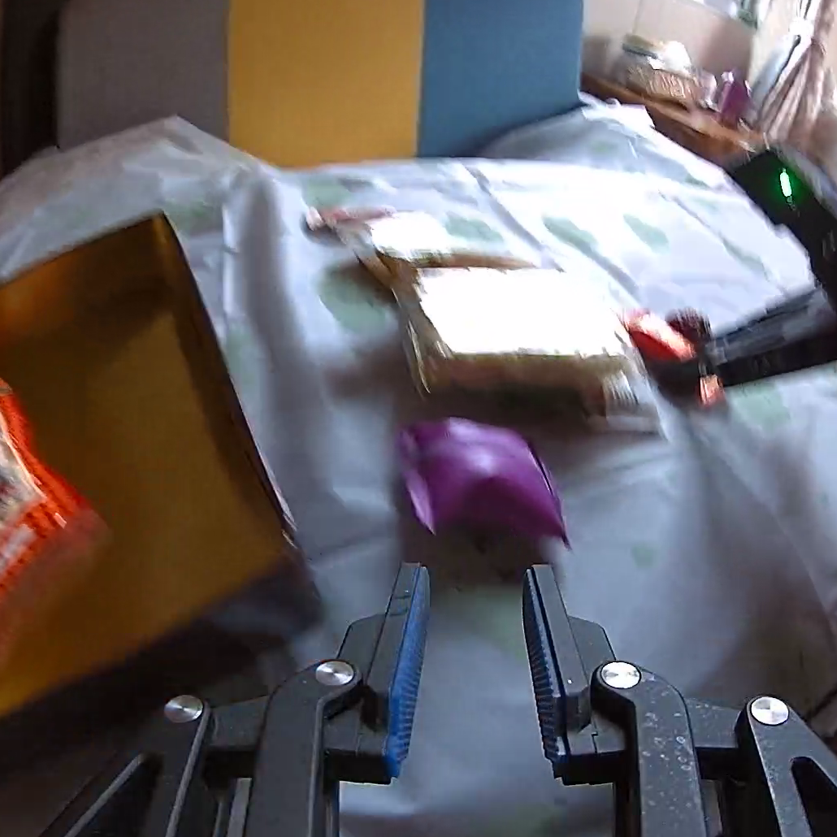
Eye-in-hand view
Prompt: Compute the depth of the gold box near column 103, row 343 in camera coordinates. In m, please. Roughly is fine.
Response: 0.24 m

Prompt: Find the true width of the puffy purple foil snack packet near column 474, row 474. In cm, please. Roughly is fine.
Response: 4 cm

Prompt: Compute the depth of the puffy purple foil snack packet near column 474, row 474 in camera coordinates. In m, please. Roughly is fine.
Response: 0.18 m

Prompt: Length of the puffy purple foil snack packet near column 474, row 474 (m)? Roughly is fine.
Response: 0.06 m

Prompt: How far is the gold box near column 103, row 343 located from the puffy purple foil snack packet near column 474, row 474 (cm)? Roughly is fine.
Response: 25 cm

